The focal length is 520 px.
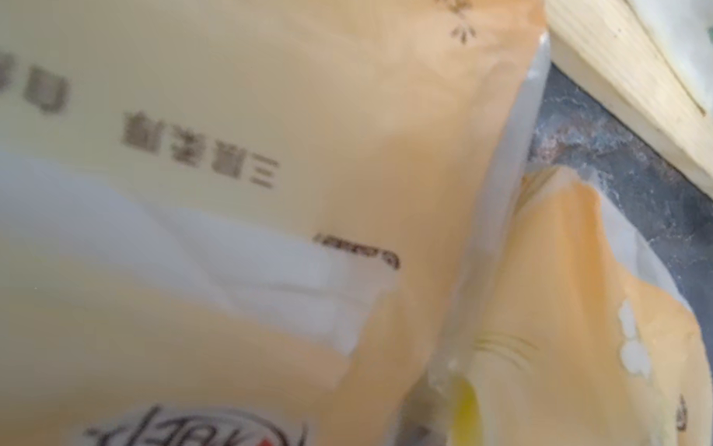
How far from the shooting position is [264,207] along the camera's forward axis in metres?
0.072

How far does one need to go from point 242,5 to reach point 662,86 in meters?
0.116

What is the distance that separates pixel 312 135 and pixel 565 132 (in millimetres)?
102

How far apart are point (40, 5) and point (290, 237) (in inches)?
1.22

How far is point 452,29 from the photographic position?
3.01 inches

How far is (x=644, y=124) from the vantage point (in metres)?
0.136

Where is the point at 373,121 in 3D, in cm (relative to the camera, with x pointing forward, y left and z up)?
(7.6, -0.3, 1.3)

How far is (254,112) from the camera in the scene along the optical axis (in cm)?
7.1

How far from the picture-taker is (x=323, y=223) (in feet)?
0.244

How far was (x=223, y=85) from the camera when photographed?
70 mm

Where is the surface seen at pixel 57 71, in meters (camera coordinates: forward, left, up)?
(0.061, 0.027, 0.013)

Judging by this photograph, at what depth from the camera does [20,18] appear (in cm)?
6.0

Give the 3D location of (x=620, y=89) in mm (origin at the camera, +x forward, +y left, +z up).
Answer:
(125, -66, 32)

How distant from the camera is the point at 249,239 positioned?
0.070 m

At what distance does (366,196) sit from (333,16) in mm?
21

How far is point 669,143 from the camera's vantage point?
0.467 ft
